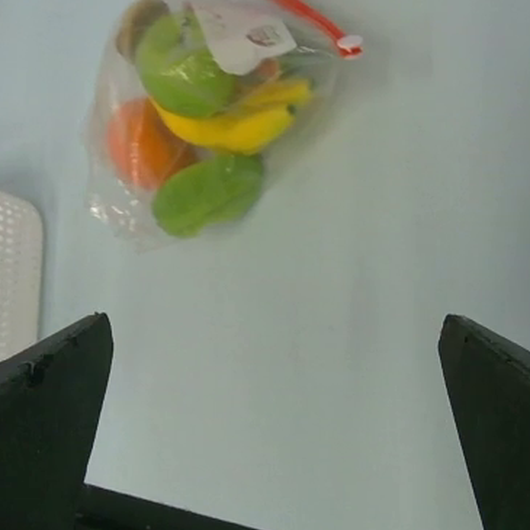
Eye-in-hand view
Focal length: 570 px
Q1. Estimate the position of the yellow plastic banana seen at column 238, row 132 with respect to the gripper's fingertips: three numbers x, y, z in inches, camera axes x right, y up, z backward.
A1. (-1.0, 4.3, -11.6)

